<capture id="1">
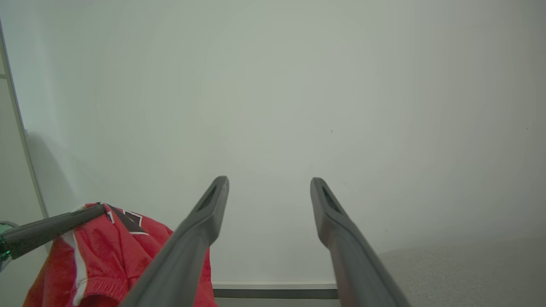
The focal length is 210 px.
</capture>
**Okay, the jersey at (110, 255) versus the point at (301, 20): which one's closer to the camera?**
the jersey at (110, 255)

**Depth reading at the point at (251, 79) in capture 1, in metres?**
roughly 0.636 m

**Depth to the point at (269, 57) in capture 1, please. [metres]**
roughly 0.613 m

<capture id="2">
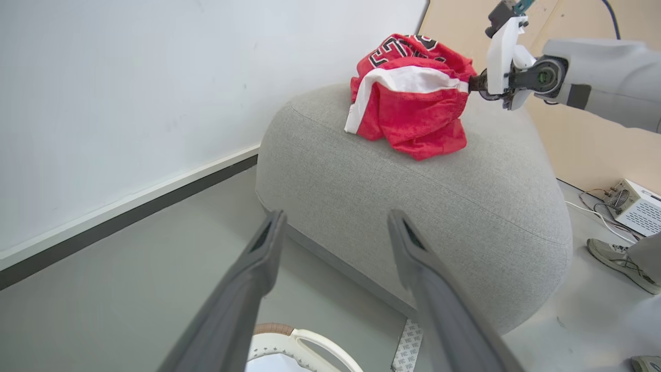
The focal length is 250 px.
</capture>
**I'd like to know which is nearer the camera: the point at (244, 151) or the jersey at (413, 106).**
the jersey at (413, 106)

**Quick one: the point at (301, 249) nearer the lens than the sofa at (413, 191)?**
no

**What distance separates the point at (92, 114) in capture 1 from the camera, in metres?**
roughly 0.748 m

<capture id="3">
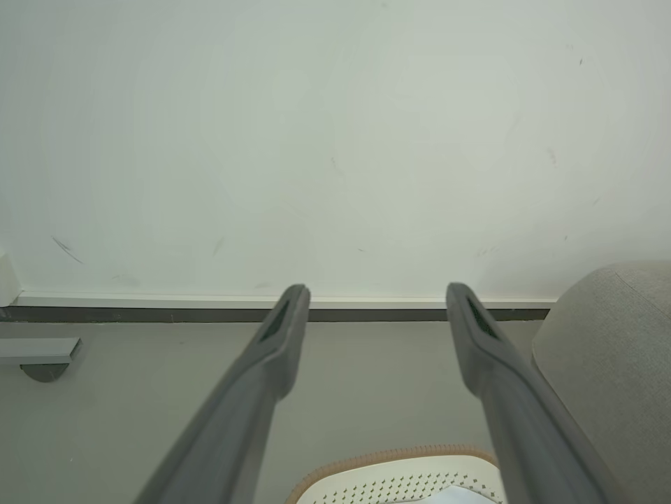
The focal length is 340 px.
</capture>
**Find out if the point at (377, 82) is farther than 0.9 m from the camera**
no

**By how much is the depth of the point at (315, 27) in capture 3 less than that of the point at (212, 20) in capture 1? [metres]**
0.104 m

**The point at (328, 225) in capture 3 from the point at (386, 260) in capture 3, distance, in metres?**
roughly 0.153 m

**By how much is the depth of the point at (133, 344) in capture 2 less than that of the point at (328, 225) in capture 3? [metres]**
0.293 m

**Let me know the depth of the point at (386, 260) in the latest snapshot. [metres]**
roughly 0.735 m

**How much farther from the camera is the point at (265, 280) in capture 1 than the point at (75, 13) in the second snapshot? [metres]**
0.465 m

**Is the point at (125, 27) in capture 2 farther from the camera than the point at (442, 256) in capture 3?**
no

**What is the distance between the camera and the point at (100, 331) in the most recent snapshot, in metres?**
roughly 0.719 m

